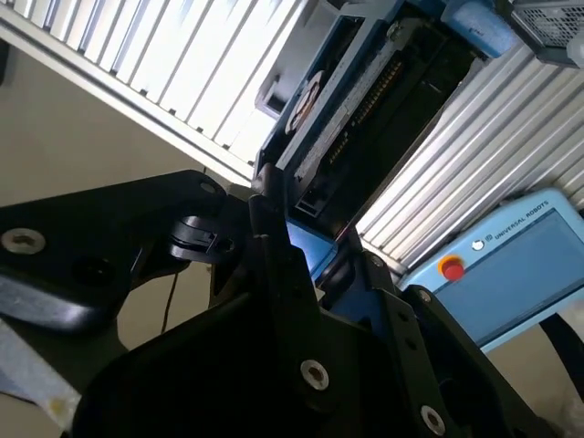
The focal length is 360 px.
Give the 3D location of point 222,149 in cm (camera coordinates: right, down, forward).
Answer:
(-9.2, -9.2, 48.1)

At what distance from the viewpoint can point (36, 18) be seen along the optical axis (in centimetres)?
41.0

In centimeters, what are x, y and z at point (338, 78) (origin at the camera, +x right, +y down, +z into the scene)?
(1.8, -5.3, 13.8)

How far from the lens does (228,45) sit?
420 millimetres

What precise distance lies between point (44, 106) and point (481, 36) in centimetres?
152.1

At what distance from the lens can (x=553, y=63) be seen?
0.401 m

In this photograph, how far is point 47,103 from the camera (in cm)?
125.6

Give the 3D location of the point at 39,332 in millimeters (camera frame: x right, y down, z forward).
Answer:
(-43, 20, 62)

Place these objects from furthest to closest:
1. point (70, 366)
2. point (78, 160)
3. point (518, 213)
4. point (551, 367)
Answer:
point (551, 367)
point (78, 160)
point (518, 213)
point (70, 366)

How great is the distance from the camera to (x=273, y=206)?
0.383 feet

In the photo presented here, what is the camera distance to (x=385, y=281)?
0.382 feet

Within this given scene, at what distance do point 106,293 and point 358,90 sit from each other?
0.103 m

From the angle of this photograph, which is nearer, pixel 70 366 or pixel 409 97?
pixel 70 366

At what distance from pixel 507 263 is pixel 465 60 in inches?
19.91

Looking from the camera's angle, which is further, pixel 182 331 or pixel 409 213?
pixel 409 213

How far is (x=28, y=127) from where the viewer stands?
4.293 ft

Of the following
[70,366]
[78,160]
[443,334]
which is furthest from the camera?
[78,160]

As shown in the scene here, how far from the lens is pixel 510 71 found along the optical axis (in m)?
0.432

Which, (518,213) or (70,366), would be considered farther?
(518,213)

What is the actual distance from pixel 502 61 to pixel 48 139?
146.8 cm

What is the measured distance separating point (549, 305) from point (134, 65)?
0.691 metres

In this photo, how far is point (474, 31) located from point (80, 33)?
0.458 metres

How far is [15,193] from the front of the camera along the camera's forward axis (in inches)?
56.97
